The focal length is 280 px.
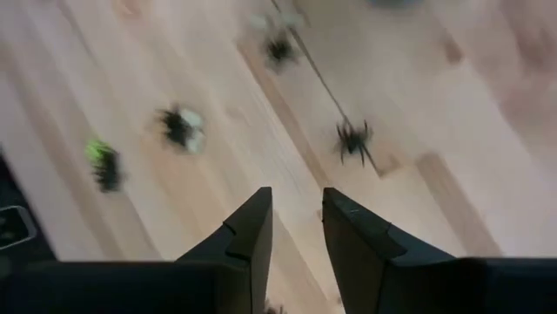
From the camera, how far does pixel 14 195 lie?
33.3 centimetres

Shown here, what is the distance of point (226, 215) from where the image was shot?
0.254 m

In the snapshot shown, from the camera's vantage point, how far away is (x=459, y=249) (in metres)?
0.198

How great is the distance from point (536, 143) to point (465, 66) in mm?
65

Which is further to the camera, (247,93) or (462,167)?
(247,93)

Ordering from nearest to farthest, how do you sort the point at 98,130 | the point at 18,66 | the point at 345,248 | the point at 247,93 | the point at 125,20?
the point at 345,248
the point at 247,93
the point at 125,20
the point at 98,130
the point at 18,66

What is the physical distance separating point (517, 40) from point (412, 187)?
112 mm

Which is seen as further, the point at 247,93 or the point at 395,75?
the point at 247,93

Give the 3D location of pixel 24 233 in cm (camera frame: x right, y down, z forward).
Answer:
(-28.5, 8.9, 31.8)

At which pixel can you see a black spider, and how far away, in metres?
(352, 139), 0.212 metres

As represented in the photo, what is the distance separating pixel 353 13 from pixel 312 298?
0.741 ft

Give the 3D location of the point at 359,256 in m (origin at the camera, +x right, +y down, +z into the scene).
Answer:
(0.021, 0.026, 0.073)

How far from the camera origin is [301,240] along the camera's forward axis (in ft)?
0.769

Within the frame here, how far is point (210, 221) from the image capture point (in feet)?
0.853

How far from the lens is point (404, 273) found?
0.053 m

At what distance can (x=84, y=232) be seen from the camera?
1.024 ft

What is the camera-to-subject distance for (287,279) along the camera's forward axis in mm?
242

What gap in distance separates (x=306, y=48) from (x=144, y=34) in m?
0.154
